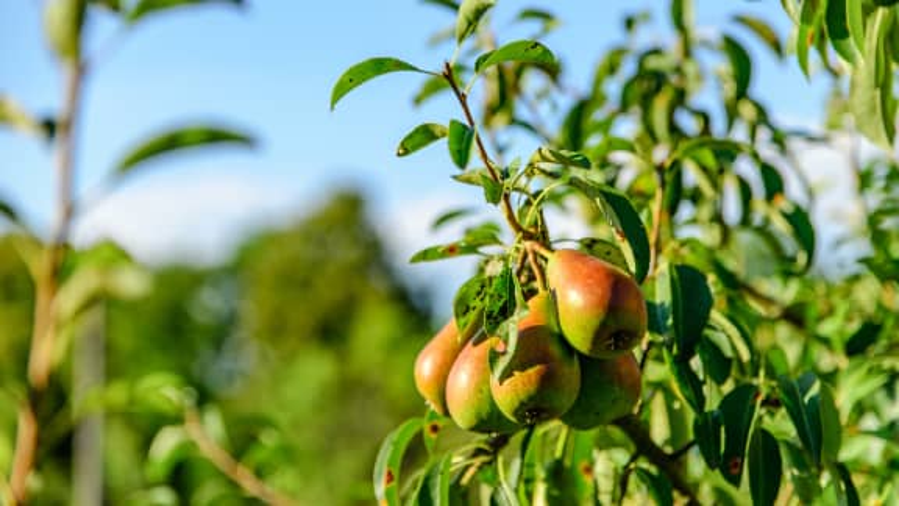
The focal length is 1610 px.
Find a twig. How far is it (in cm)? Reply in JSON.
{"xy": [484, 152], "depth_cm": 112.3}
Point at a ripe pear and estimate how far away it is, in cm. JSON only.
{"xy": [539, 369], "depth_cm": 107.7}
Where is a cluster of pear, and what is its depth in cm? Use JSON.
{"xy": [545, 355], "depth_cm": 108.8}
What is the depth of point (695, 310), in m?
1.189
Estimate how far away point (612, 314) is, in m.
1.071
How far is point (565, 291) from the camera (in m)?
1.093
